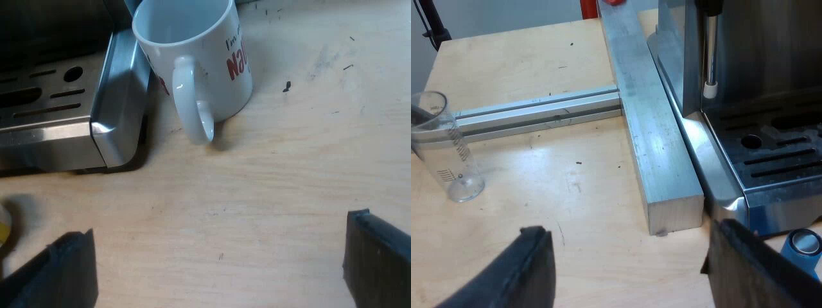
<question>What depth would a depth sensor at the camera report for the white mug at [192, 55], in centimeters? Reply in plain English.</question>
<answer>Approximately 28.8 centimetres.</answer>
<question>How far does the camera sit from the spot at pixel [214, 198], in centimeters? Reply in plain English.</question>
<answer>31.4 centimetres or so.</answer>
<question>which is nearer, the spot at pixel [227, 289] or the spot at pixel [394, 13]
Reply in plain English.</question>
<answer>The spot at pixel [227, 289] is in front.</answer>
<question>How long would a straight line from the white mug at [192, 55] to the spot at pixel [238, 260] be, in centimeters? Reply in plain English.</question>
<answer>About 15.3 centimetres, straight-line.</answer>
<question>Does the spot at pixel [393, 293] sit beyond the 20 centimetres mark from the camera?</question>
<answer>no</answer>
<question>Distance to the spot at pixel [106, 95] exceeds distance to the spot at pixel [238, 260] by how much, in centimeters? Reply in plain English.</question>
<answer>Estimated 5.1 centimetres.</answer>
